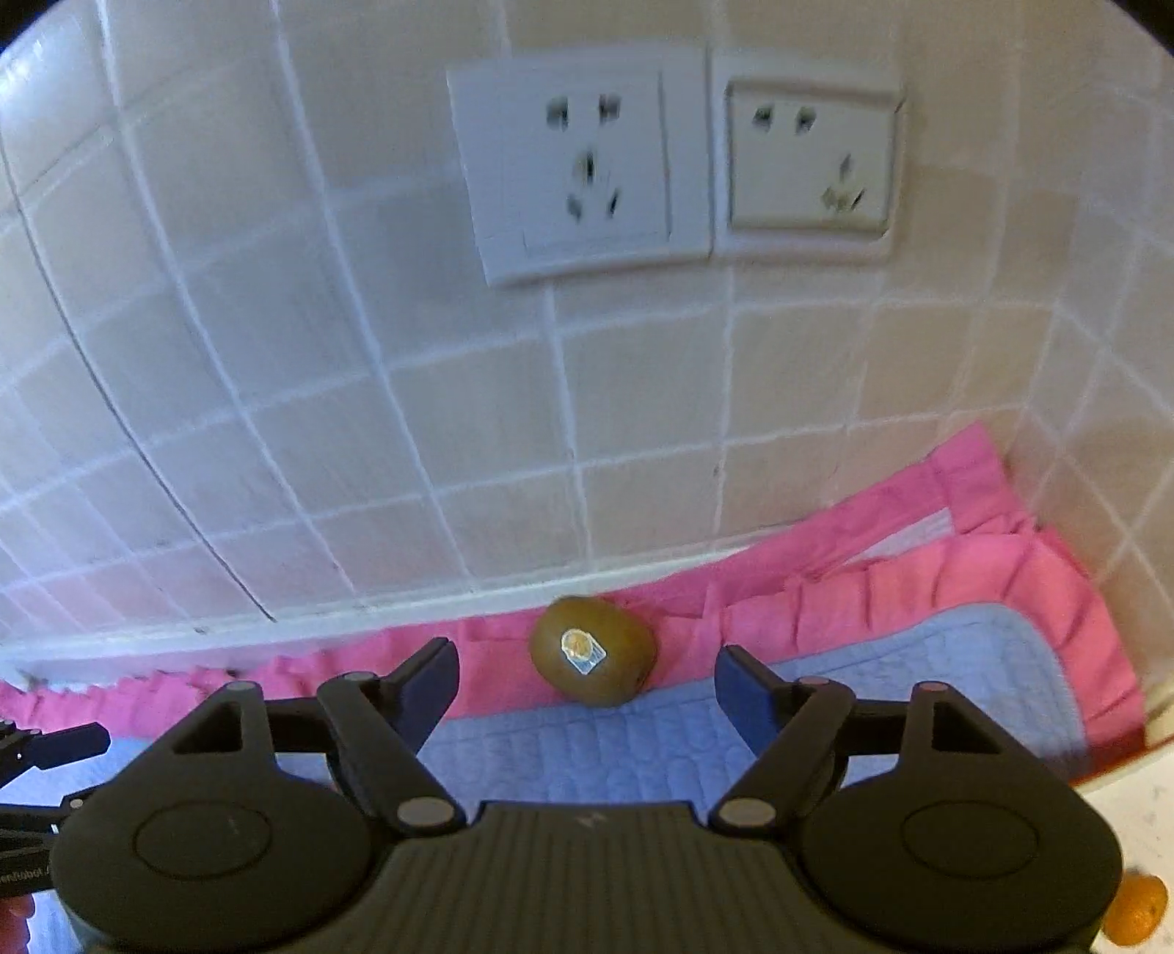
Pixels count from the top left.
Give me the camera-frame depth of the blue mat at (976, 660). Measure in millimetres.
255 millimetres.
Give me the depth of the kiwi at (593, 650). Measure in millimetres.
268 millimetres.
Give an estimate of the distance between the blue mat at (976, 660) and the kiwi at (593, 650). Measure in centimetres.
22.6 centimetres.
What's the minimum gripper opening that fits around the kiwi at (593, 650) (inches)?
2.6 inches.
